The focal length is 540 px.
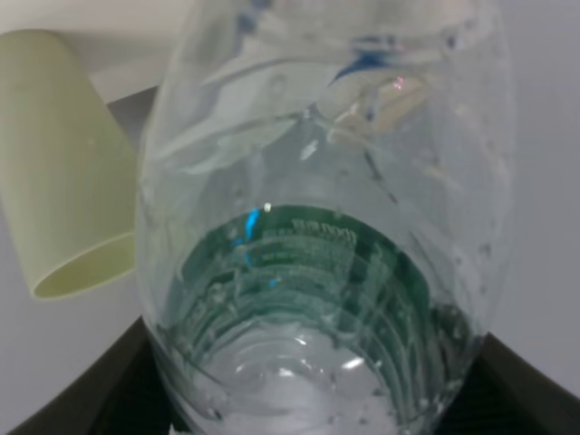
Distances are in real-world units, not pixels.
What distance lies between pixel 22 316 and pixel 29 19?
0.201m

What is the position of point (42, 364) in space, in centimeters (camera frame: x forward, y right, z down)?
(33.7, -15.0, 8.8)

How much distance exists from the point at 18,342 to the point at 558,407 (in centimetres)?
33.3

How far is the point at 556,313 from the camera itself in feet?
1.086

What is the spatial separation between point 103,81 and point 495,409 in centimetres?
24.1

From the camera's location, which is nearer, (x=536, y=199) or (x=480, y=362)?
(x=480, y=362)

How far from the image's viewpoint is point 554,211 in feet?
1.065

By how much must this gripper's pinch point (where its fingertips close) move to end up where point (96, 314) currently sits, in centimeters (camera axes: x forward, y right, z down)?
(22.5, -12.5, 2.8)

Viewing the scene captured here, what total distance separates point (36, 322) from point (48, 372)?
32mm

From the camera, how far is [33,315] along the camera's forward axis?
13.47 inches

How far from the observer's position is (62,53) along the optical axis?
222mm

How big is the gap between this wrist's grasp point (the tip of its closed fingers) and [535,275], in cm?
25.5

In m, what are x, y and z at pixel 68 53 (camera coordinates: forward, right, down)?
(0.226, -0.090, -0.068)

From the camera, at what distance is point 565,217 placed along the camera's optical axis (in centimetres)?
32.4

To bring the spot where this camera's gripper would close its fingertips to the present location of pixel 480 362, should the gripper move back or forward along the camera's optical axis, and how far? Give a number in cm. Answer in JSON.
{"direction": "back", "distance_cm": 2.5}

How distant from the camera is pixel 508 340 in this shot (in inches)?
13.24

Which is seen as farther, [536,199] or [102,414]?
[536,199]

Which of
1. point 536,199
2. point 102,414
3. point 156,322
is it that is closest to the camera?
point 102,414

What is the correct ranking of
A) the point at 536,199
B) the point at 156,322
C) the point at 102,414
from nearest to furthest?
1. the point at 102,414
2. the point at 156,322
3. the point at 536,199

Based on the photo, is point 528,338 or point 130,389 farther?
point 528,338

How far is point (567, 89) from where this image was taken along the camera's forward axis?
31.5cm

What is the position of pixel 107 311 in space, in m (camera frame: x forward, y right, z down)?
(0.345, -0.113, 0.057)

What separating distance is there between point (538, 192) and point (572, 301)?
0.068 m

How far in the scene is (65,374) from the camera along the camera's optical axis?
13.28 inches

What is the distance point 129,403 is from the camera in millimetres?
86

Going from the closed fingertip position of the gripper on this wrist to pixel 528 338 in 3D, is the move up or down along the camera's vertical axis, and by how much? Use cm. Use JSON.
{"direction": "down", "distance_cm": 4.1}

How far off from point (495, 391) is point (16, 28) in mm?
209
